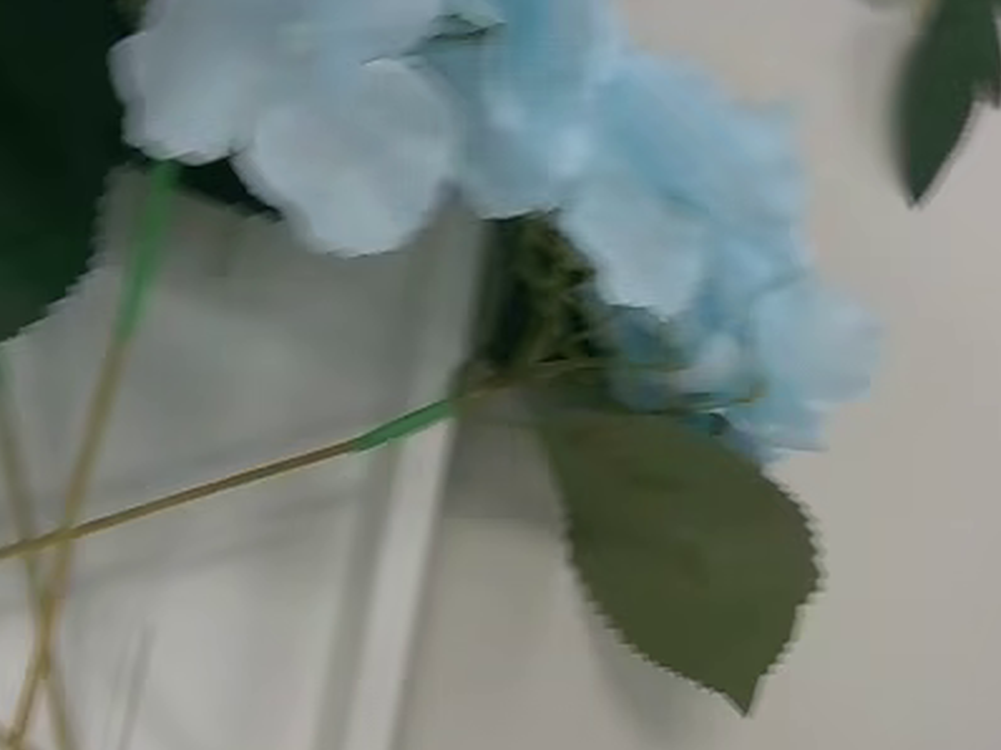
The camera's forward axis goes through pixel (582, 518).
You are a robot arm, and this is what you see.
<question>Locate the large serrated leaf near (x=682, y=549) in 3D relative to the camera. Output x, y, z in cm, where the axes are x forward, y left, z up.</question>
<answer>30.9, -3.1, -1.0</answer>
